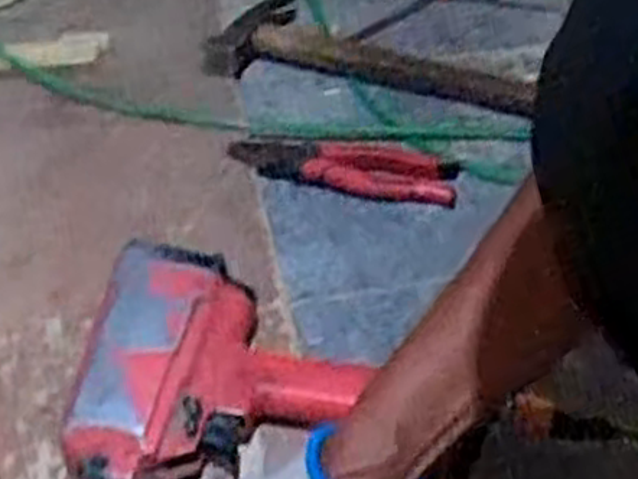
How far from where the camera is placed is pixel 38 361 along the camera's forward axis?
704mm

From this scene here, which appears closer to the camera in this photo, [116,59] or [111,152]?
[111,152]

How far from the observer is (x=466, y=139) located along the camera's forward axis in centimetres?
88.0

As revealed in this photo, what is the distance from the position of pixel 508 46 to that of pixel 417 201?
0.251 metres

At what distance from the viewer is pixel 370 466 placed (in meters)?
0.435

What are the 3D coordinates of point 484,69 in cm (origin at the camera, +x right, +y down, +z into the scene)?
(15.9, -16.3, 96.9)

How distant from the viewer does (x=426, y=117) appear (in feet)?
2.979

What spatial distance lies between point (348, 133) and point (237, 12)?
0.705ft

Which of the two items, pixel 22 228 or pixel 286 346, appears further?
pixel 22 228

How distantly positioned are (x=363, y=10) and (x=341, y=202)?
0.285 m

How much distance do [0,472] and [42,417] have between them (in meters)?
0.047

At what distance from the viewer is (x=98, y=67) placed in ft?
3.219

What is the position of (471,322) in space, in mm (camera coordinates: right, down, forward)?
(66, 36, 435)

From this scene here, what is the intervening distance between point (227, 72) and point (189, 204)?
0.604ft

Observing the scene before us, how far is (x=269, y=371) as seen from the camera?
632 millimetres

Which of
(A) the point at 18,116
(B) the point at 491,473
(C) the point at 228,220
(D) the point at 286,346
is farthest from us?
(A) the point at 18,116

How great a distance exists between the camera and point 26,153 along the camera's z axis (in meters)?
0.860

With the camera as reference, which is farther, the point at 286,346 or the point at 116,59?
the point at 116,59

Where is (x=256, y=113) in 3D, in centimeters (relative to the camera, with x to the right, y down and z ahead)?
(-5.5, -11.3, 91.4)

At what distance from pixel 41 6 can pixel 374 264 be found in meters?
0.498

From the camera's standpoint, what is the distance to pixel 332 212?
0.818 meters

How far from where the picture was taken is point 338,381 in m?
0.632

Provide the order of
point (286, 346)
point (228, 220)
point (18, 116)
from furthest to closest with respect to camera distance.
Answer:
1. point (18, 116)
2. point (228, 220)
3. point (286, 346)
